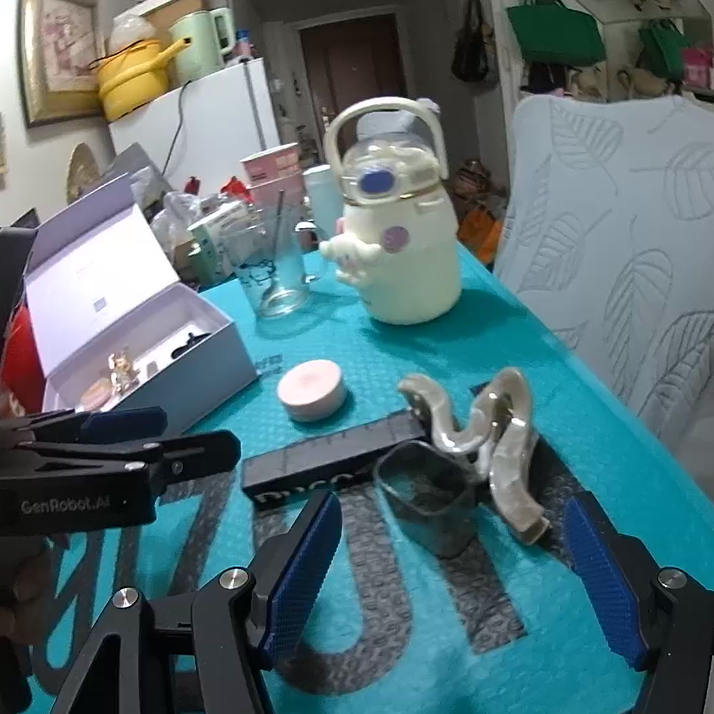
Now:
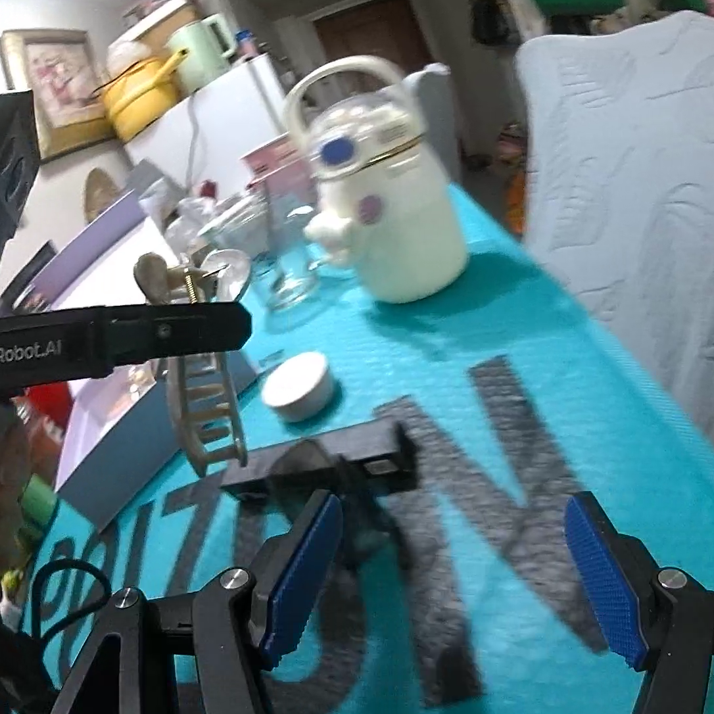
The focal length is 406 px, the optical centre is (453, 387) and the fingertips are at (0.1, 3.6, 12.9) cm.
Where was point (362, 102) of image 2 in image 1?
[402, 140]
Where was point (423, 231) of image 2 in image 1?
[434, 264]
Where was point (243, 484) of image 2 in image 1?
[269, 482]
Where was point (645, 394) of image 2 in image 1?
[623, 419]
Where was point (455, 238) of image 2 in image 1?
[456, 273]
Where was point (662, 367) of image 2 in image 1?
[617, 401]
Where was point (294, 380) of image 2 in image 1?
[310, 384]
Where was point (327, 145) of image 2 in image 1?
[368, 175]
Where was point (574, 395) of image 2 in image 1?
[564, 414]
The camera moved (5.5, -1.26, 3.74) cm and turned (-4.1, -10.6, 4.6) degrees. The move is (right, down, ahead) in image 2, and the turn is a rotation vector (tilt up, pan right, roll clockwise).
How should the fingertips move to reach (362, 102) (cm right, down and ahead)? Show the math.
Match in image 1: (402, 140)
Lens distortion: too large to triangulate
Depth by eye ≈ 22.6 cm
Right of the camera ≈ -6.3 cm
Down from the camera ≈ -19.8 cm
From the fingertips = (right, down, depth) − fingertips = (-6.3, -19.8, 22.6) − (0.1, 3.6, 12.9) = (-6.4, -23.4, 9.7) cm
Would the fingertips close on that exact spot? no
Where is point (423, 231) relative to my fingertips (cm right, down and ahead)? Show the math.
Match in image 1: (434, 264)
Lens distortion: small
Without the rotation = (434, 264) rotated by (4.1, 10.6, -4.6) degrees = (499, 230)
Shift in x = 499 − 423 = 76 px
Pixels from centre = 499 − 453 = 46 px
Depth = (focal length × move right − pixels from centre × move ahead) / shift = (406 × 5.5 − 46 × 3.74) / 76 = (2233 − 172.04) / 76 = 2060.96 / 76 = 27.1 cm
Right of the camera ≈ -2.1 cm
Down from the camera ≈ -11.0 cm
From the fingertips = (right, down, depth) − fingertips = (-2.1, -11.0, 27.1) − (0.1, 3.6, 12.9) = (-2.2, -14.6, 14.2) cm
Would the fingertips close on that exact spot? no
